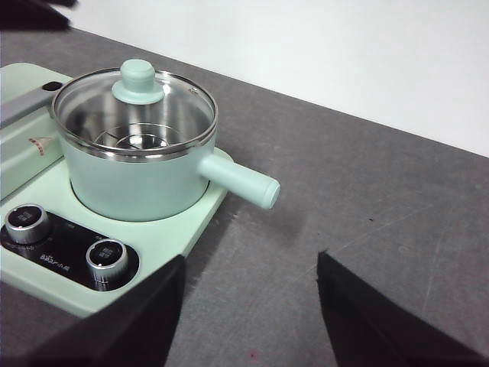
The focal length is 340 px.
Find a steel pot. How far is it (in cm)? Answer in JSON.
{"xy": [138, 126], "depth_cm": 40.3}
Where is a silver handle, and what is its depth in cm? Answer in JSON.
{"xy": [26, 103], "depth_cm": 35.4}
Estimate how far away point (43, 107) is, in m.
0.382
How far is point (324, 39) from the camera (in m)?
0.660
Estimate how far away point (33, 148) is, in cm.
36.3
